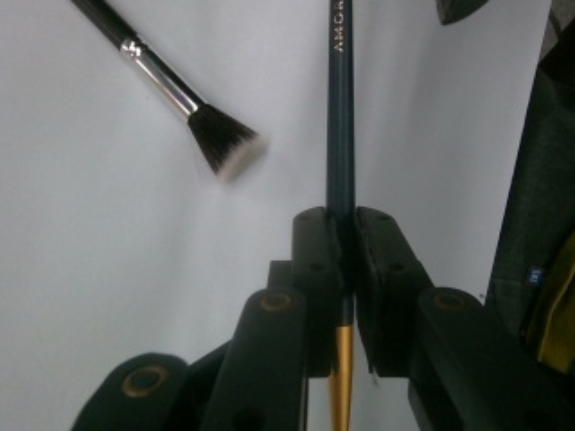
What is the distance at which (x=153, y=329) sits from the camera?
0.553 ft

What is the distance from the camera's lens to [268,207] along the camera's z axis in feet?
0.594

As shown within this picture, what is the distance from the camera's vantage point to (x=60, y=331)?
165 mm

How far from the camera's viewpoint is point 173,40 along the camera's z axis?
7.37 inches

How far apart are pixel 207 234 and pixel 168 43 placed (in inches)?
3.68

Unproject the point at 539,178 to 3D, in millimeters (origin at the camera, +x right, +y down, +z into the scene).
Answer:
(181, -26, 270)

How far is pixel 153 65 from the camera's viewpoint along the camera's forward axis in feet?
0.575

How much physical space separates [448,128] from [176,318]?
160 mm

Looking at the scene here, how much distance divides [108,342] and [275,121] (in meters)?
0.123

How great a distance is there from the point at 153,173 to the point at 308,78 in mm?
87

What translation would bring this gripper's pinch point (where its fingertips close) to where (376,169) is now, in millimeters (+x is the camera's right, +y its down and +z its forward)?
(29, -29, 77)

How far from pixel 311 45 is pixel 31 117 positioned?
13.4 centimetres

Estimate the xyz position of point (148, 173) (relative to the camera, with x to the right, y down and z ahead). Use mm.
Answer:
(-63, -19, 177)

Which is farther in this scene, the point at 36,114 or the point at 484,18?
the point at 484,18

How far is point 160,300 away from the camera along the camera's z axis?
0.559 feet

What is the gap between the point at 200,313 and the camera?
0.563 feet

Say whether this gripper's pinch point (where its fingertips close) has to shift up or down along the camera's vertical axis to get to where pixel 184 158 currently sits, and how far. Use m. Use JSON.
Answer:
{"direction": "up", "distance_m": 0.032}

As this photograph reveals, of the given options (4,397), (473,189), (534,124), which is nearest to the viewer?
(4,397)

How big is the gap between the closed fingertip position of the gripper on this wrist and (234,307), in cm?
8.0

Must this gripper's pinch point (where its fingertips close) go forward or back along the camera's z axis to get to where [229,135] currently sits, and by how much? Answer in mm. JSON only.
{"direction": "forward", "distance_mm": 58}

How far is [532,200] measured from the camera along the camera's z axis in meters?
0.267

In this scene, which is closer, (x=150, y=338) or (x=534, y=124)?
(x=150, y=338)

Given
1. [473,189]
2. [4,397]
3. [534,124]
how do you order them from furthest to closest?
[534,124] → [473,189] → [4,397]

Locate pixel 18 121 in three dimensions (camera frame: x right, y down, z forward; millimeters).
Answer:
(-118, -42, 175)

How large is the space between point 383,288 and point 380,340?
1.1 cm

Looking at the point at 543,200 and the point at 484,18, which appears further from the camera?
the point at 543,200

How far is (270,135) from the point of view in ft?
0.610
